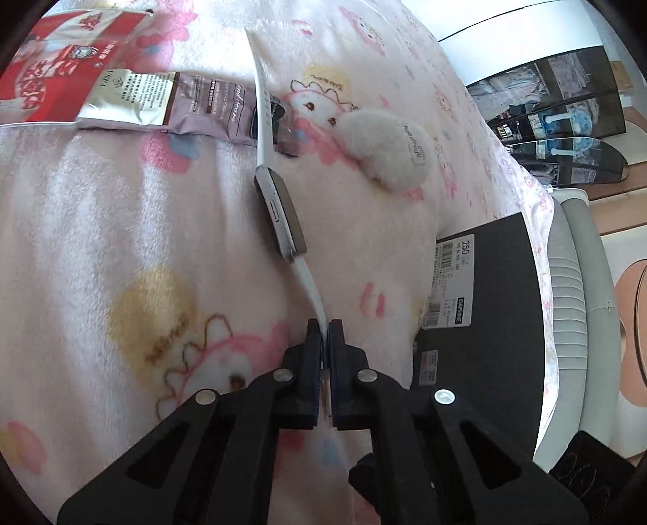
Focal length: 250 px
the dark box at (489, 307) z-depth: 6.4 inches
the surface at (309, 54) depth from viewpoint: 5.6 inches
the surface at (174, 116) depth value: 3.3 inches
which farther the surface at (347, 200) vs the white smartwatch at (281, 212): the surface at (347, 200)
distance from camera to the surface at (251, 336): 3.8 inches
